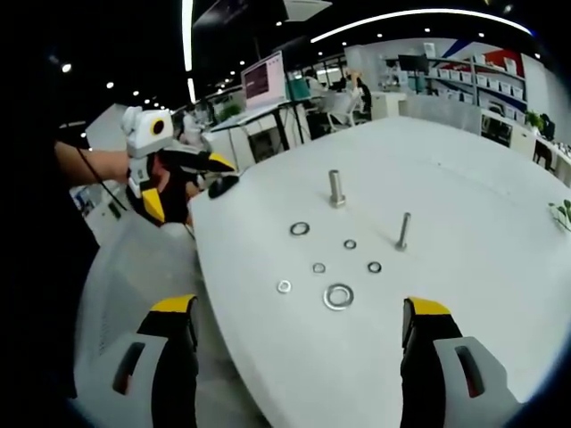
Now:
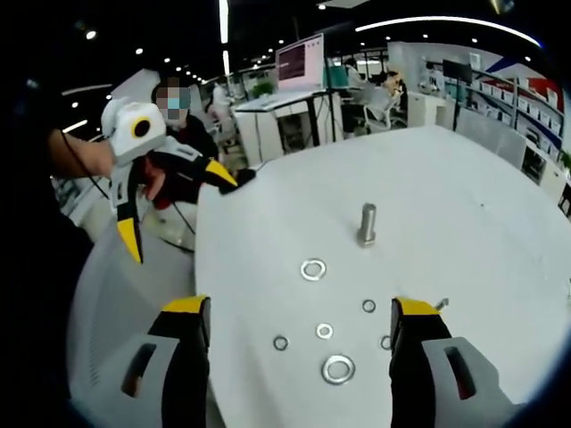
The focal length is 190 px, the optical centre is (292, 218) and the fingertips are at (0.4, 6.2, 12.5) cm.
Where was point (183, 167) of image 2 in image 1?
[188, 160]
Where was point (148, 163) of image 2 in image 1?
[156, 162]
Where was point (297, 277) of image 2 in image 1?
[287, 235]
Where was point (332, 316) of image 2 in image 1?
[322, 257]
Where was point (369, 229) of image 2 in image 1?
[338, 190]
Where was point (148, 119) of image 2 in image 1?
[163, 120]
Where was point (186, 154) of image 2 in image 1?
[191, 150]
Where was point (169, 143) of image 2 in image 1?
[175, 144]
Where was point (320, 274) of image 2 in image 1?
[305, 231]
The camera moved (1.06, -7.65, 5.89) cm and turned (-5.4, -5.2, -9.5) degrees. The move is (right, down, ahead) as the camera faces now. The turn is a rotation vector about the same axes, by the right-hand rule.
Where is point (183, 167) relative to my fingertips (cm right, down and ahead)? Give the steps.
Same point in image 1: (188, 160)
Lens distortion: too large to triangulate
Estimated depth ≈ 20.8 cm
Right of the camera ≈ -14.0 cm
Down from the camera ≈ -6.6 cm
From the fingertips = (right, down, depth) − fingertips = (-14.0, -6.6, 20.8) − (0.4, 6.2, 12.5) = (-14.4, -12.8, 8.3) cm
Would the fingertips close on that exact spot? no
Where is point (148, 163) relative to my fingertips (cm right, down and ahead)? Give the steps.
Same point in image 1: (156, 162)
Lens distortion: significant, but it mostly cancels in the depth
Without the rotation = (156, 162) rotated by (5.4, 5.2, 9.5) degrees = (188, 126)
Parallax in x = 188 − 148 = 40 px
Pixels from centre = 188 − 292 = -104 px
Depth = (focal length × move right − pixels from centre × move ahead) ÷ parallax = (190 × 1.06 − (-104) × 5.89) ÷ 40 = (201.4 − (-612.56)) ÷ 40 = 813.96 ÷ 40 = 20.3 cm
Right of the camera ≈ -20.4 cm
Down from the camera ≈ -7.8 cm
From the fingertips = (right, down, depth) − fingertips = (-20.4, -7.8, 20.3) − (0.4, 6.2, 12.5) = (-20.8, -14.0, 7.8) cm
Would the fingertips close on that exact spot? no
